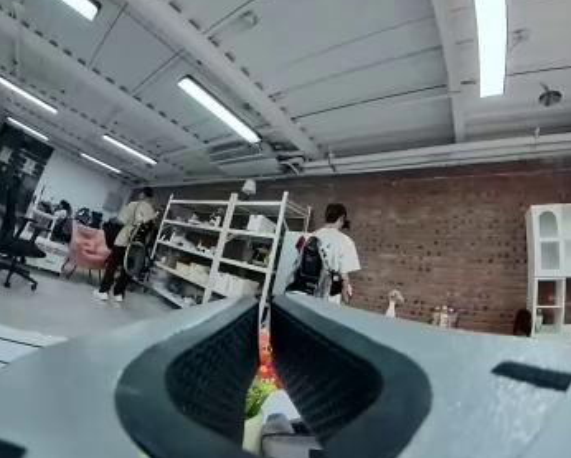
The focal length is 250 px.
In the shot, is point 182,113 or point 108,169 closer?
point 182,113

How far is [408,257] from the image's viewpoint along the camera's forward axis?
9.229 feet

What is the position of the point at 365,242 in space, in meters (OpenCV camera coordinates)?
(1.008, 0.184, 3.147)

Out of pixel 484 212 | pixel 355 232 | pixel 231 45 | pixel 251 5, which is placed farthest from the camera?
pixel 355 232

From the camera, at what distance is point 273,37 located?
1.80 meters

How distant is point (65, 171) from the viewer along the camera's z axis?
4.27 m

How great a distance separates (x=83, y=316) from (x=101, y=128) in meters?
4.13

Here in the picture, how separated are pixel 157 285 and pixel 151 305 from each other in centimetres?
74.8

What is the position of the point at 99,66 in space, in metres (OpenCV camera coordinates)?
(-2.583, -2.128, 2.420)

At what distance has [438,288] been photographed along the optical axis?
2.56 meters

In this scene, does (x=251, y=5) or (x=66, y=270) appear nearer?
(x=251, y=5)

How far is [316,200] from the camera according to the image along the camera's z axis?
12.094ft

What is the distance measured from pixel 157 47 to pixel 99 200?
4385mm

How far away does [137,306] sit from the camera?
3.42 metres

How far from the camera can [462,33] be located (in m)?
1.36

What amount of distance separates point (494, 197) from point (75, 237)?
5897 mm

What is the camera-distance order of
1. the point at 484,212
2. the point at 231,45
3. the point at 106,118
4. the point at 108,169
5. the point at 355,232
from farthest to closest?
the point at 108,169 → the point at 106,118 → the point at 355,232 → the point at 484,212 → the point at 231,45

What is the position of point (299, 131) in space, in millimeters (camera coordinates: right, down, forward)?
(207, -1322, 3224)

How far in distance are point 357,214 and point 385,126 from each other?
1.19 metres

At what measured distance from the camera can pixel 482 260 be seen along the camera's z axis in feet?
7.72

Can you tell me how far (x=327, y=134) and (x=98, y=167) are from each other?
5.22 m

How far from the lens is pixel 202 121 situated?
11.549ft

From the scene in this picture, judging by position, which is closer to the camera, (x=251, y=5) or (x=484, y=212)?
(x=251, y=5)
